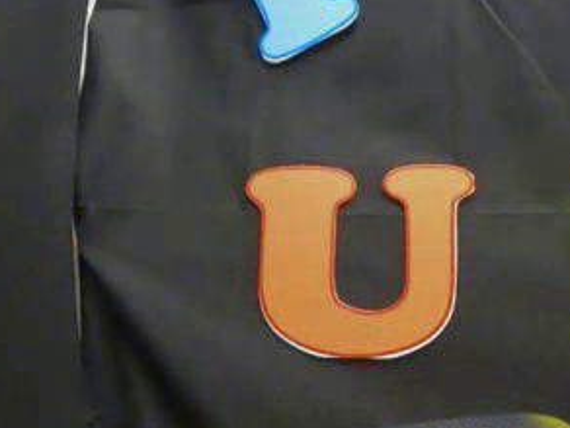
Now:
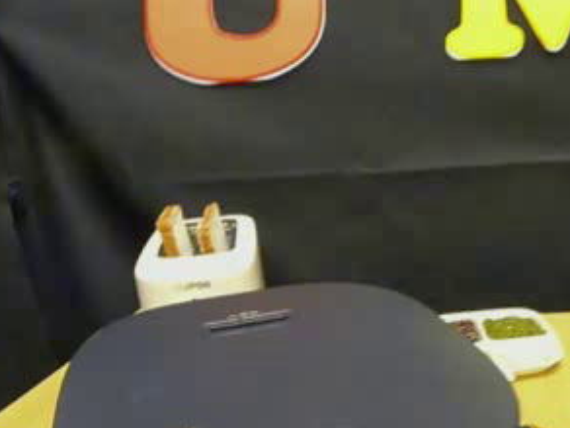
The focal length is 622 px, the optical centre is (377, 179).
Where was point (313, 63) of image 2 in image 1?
[439, 344]
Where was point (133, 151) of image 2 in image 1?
[238, 415]
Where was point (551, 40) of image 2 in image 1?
out of view
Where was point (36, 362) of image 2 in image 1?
out of view
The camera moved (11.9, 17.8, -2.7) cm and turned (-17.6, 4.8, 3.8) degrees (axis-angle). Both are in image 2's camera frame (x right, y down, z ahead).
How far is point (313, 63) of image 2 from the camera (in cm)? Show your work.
In image 1: (439, 344)
Lens distortion: too large to triangulate
Depth: about 89.5 cm
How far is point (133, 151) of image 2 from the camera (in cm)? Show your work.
In image 1: (238, 415)
Lens distortion: too large to triangulate
Depth: about 89.9 cm
